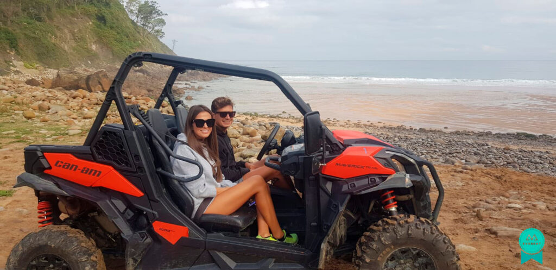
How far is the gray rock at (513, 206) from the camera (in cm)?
538.7
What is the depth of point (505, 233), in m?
4.336
